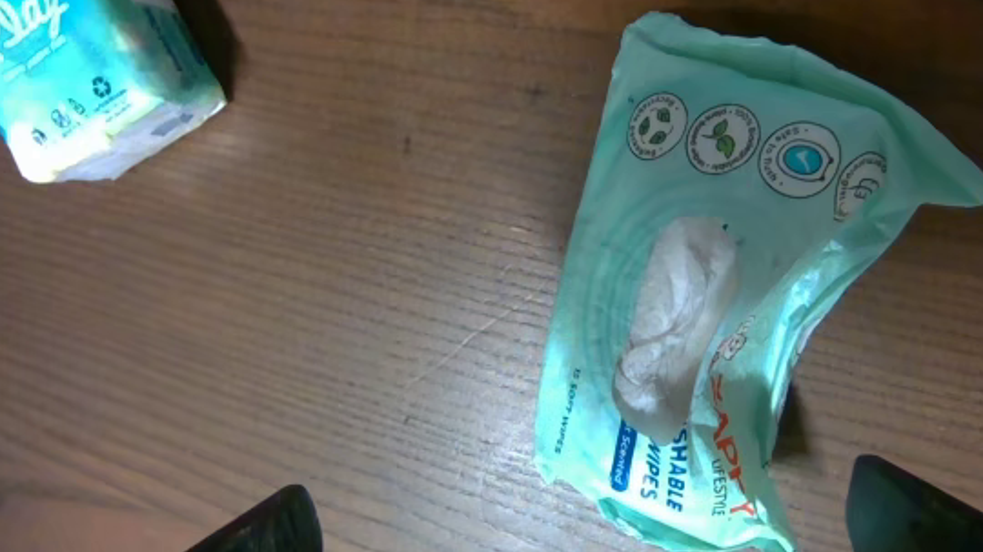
Which way does the mint-green plastic wipes pack at <767, 164> slide in the picture if it's pulled toward the teal tissue pack at <104, 90>, left or right? Answer: Left
If only the left half of the picture were blacked out, would the teal tissue pack at <104, 90> be mostly blacked out too? Answer: Yes
